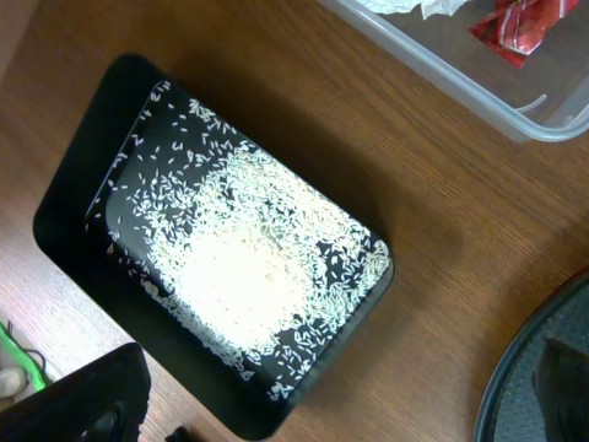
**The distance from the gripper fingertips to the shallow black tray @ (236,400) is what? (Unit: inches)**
Something like 10 inches.

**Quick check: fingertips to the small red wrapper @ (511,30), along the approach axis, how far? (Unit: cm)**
It's 19 centimetres.

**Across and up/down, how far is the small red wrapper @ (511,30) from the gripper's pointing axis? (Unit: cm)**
Go 10 centimetres to the right and 7 centimetres up.

